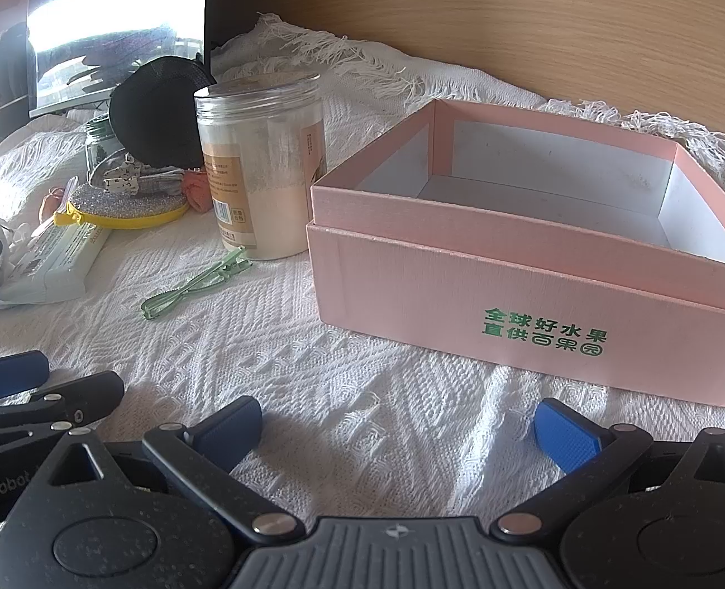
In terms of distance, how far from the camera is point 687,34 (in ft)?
0.667

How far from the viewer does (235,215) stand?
22.4 centimetres

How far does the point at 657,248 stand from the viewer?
106mm

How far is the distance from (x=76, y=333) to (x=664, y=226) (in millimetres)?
396

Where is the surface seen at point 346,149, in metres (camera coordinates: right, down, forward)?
(-0.015, -0.120, 0.331)

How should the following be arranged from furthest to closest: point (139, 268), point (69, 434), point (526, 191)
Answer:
point (526, 191) → point (139, 268) → point (69, 434)

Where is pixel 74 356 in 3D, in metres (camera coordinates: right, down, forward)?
(-0.153, 0.031, 0.178)

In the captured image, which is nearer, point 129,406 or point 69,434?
point 69,434

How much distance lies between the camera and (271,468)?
0.131 metres

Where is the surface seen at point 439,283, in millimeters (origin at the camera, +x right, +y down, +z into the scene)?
(28, -4, 149)

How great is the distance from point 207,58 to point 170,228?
0.580 feet

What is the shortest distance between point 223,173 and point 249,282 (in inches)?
2.41

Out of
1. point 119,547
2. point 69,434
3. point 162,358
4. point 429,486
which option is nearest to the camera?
point 119,547

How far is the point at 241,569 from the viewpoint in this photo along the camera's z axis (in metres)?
0.046

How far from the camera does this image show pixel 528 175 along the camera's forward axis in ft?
0.943

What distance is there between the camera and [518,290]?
13.7 cm

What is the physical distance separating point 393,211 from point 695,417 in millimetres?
148

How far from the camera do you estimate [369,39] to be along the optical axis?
0.372 metres

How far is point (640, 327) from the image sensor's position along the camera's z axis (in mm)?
122

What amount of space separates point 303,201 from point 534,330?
14.4 centimetres

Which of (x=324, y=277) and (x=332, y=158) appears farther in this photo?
(x=332, y=158)

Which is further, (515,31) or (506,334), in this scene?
(515,31)

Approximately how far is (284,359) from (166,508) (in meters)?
0.120
